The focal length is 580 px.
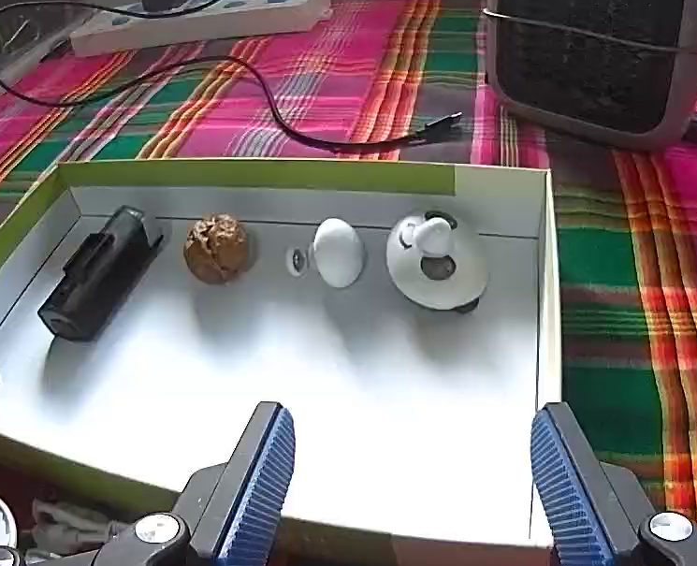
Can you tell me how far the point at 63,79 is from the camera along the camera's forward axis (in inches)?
18.41

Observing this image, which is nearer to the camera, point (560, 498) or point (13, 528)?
point (560, 498)

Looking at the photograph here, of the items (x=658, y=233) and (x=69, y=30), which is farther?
(x=69, y=30)

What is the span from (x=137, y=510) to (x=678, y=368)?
18.8 cm

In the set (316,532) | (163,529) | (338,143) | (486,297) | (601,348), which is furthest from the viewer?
(338,143)

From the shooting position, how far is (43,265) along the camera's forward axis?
265 millimetres

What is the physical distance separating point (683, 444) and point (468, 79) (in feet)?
0.875

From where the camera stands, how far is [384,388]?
19.2 cm

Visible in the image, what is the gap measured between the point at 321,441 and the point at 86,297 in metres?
0.113

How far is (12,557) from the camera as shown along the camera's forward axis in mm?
70

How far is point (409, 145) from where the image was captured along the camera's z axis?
0.966 feet

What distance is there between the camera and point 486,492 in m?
0.160

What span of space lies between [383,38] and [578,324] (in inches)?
11.84

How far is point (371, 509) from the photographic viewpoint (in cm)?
16.3

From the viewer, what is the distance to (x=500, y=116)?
1.016 ft

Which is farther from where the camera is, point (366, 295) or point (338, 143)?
point (338, 143)

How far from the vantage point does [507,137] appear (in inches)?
11.56

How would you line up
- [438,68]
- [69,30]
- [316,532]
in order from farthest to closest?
[69,30], [438,68], [316,532]

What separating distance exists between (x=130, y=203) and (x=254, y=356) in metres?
0.120

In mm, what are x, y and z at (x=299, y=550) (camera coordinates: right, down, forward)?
(-15, 74, 148)

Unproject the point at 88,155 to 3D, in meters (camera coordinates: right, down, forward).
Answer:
(-0.169, -0.080, 0.338)

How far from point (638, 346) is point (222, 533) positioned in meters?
0.167

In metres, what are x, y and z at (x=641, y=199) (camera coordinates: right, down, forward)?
(0.138, -0.039, 0.246)
